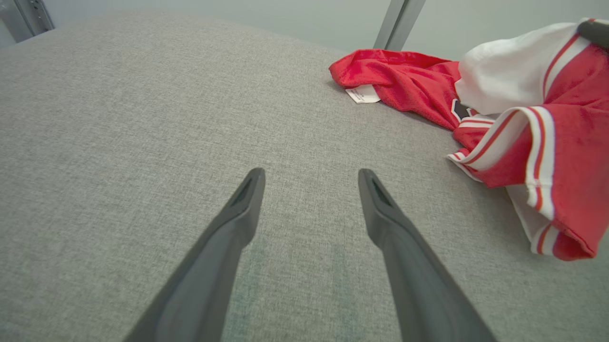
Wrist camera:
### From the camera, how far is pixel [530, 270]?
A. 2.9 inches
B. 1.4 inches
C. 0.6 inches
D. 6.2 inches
D. 6.2 inches

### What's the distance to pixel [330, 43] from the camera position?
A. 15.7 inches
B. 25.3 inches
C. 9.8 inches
B. 25.3 inches

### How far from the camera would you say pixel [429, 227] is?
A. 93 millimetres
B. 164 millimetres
B. 164 millimetres

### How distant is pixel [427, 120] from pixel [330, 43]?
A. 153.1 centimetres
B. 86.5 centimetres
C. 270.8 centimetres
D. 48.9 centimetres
D. 48.9 centimetres

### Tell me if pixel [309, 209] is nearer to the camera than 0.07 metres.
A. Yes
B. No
B. No

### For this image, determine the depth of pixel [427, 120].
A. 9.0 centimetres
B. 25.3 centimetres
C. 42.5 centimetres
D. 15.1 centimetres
B. 25.3 centimetres

